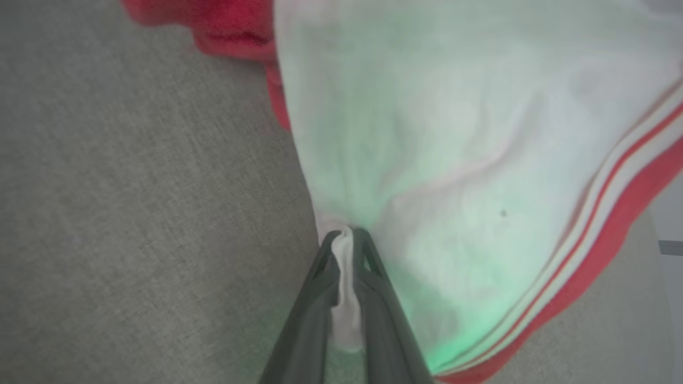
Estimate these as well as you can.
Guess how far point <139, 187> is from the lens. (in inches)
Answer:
It's 4.1 inches away.
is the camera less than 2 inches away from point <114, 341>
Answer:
no
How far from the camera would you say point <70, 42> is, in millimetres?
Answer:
About 96 millimetres from the camera.
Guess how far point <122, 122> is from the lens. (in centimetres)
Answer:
Depth: 10.2 centimetres.
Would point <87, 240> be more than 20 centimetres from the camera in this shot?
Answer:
no
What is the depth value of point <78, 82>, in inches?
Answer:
Its depth is about 3.8 inches.
